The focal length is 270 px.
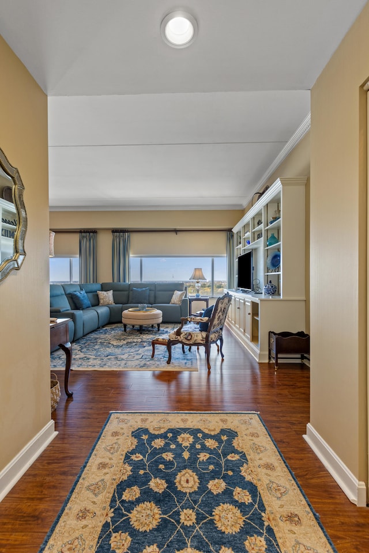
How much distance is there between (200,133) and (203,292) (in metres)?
4.89

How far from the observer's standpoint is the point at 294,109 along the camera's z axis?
2.98 metres

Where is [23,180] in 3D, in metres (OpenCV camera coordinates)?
(-1.03, -0.62, 1.73)

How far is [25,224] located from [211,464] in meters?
1.91

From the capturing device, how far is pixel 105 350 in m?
4.25

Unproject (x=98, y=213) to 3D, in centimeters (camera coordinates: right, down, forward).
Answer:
(-234, -170, 735)

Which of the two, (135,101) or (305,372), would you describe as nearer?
(135,101)

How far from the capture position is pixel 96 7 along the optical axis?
4.63 ft

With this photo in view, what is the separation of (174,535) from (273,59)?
269 cm

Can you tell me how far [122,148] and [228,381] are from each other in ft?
11.3

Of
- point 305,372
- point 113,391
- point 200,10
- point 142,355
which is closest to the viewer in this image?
point 200,10

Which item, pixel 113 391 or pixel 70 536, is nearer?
pixel 70 536

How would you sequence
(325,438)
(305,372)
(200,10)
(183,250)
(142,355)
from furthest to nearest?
(183,250)
(142,355)
(305,372)
(325,438)
(200,10)

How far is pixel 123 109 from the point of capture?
116 inches

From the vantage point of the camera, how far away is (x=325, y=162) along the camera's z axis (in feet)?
5.75

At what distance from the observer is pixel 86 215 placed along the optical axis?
735 cm

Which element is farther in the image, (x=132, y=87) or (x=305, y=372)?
(x=305, y=372)

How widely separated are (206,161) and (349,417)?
3.94 metres

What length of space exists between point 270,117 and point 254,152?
0.94 meters

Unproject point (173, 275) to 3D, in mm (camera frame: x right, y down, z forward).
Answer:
(-305, -41, 7758)

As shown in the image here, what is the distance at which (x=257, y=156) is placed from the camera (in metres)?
4.24

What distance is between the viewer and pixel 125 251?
24.5 ft

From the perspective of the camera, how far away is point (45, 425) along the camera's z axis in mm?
1939
